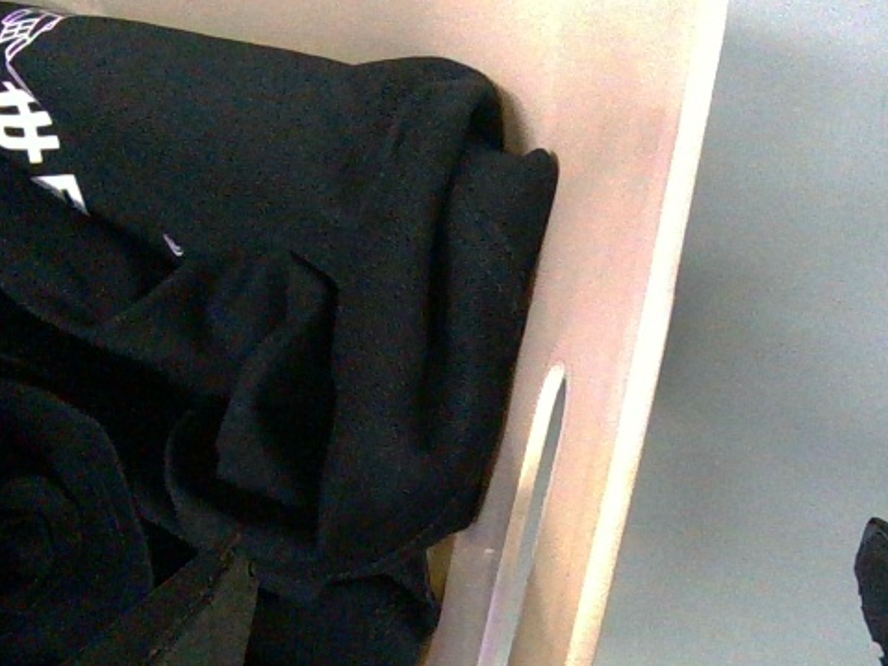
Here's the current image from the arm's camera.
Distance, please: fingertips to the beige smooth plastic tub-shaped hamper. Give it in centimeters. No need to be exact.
Approximately 13 centimeters.
